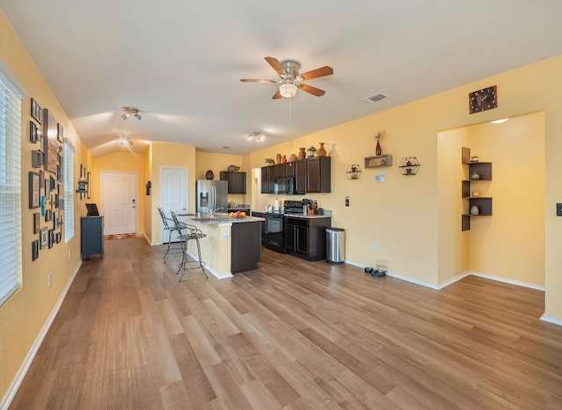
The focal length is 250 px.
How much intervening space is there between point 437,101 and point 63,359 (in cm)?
490

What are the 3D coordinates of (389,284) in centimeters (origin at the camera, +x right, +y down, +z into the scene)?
(160, 117, 377)

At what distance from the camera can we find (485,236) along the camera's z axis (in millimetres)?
4142

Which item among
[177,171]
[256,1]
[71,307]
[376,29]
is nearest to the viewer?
[256,1]

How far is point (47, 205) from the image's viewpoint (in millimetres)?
2578

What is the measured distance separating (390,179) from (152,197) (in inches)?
223

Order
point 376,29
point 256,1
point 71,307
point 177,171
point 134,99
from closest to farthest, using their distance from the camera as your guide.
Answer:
point 256,1 → point 376,29 → point 71,307 → point 134,99 → point 177,171

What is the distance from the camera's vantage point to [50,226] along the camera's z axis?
8.82 feet

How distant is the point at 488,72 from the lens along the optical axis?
284 cm

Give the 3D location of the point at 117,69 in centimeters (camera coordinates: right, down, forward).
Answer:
(-170, -141, 265)

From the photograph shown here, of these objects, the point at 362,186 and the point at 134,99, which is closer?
the point at 134,99

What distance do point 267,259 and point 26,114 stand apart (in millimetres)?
4057

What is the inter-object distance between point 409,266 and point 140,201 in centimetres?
820

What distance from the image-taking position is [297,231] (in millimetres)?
5314

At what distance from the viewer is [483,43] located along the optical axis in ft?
7.56

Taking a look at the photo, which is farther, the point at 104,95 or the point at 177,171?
the point at 177,171

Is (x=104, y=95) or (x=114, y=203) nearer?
(x=104, y=95)

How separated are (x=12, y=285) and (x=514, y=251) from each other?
5782 millimetres

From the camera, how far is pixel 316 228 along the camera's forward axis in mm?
5079

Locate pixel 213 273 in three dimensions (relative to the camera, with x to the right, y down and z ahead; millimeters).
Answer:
(-1125, 1138, 4236)

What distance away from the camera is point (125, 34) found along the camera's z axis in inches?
82.1

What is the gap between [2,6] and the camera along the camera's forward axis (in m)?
1.65

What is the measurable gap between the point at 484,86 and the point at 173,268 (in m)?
5.26
